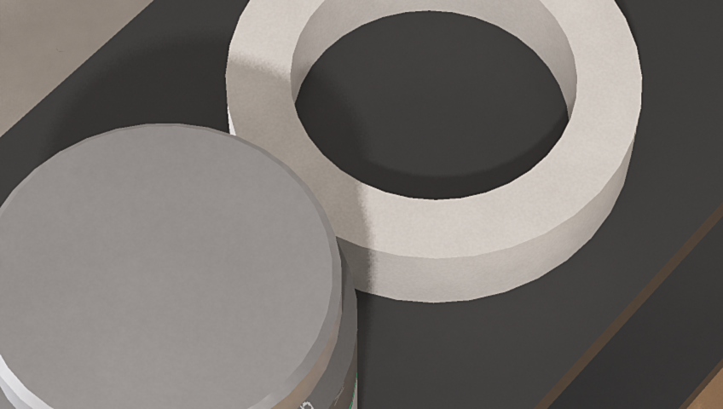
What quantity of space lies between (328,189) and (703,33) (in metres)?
0.126

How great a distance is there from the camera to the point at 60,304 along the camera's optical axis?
485 millimetres

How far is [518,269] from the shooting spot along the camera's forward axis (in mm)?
588

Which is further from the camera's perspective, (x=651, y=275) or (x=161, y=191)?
(x=651, y=275)

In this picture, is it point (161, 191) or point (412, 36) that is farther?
point (412, 36)

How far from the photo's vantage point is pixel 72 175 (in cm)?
50.1

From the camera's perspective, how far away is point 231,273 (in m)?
0.489

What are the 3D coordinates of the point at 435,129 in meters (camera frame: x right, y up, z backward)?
(0.020, 0.021, -0.621)

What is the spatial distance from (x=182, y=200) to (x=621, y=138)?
14.3 cm

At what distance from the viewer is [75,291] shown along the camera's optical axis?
48.7cm

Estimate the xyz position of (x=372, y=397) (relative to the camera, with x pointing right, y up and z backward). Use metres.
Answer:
(0.003, -0.049, -0.581)

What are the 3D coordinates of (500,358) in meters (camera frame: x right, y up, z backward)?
(0.036, -0.040, -0.586)

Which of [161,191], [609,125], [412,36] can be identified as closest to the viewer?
[161,191]

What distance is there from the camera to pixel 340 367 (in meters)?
0.498

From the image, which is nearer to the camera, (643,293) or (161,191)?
(161,191)

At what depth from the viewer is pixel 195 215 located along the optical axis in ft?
1.629

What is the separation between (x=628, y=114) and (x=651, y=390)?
17.5 centimetres

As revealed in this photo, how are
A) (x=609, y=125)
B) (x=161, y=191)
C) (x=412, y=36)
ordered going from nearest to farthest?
(x=161, y=191) < (x=609, y=125) < (x=412, y=36)

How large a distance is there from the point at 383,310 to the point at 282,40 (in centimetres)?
7.8

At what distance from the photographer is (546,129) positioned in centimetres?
62.2

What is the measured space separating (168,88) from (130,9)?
1730 millimetres

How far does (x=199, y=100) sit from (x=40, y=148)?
4.6 cm

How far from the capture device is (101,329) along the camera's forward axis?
482 mm
